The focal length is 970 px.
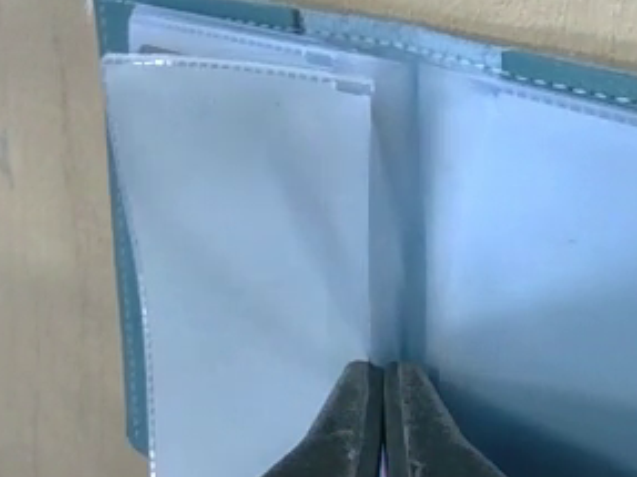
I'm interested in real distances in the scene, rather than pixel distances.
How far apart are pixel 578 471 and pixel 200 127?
0.080m

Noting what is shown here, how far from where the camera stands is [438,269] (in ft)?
0.449

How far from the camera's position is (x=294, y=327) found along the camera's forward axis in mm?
159

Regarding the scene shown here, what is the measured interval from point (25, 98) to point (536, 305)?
0.618ft

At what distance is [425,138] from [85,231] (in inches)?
5.59

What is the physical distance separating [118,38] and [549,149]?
103 mm

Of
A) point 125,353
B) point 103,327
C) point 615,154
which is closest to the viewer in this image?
point 615,154

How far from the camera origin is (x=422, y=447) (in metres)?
0.103

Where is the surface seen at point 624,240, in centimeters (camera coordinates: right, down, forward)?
(3.5, 0.0, 10.9)

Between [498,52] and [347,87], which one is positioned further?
[347,87]

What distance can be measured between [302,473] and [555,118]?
0.170ft

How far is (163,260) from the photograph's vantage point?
0.170m

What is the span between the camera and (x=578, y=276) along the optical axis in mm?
116

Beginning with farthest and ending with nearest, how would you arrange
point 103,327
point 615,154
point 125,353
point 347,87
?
point 103,327 > point 125,353 > point 347,87 > point 615,154

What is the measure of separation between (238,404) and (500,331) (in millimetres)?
59

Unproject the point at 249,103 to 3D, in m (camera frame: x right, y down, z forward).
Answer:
(-0.010, -0.021, 0.152)

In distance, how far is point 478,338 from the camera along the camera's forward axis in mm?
133

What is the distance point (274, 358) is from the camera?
0.163 metres

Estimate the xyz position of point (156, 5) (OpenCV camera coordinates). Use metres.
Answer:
(-0.029, -0.042, 0.179)

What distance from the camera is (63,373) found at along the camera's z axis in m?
0.291

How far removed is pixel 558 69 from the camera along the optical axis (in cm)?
11.4

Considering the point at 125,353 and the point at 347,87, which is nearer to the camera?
the point at 347,87
